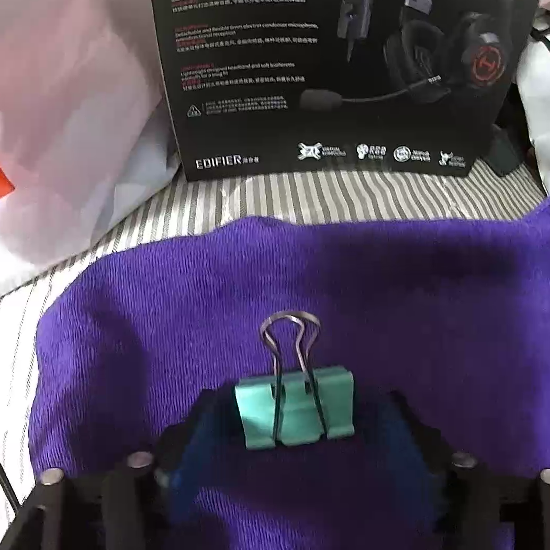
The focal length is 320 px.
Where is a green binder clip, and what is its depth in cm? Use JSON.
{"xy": [299, 407], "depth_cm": 10.9}
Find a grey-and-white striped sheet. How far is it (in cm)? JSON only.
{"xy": [209, 206], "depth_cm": 18.1}
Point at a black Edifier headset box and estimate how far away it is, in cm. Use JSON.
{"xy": [348, 60], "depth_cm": 12.8}
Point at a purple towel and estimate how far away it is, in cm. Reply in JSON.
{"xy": [459, 315], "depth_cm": 14.4}
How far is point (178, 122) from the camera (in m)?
0.15
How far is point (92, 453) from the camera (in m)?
0.08
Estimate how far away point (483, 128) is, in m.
0.17
